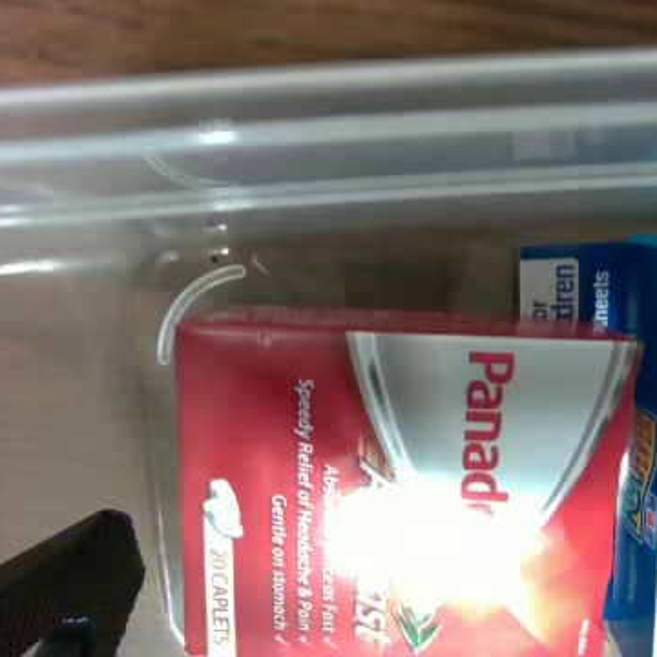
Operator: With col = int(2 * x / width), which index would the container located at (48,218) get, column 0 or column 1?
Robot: Column 0.
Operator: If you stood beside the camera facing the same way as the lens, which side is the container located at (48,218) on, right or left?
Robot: Left.
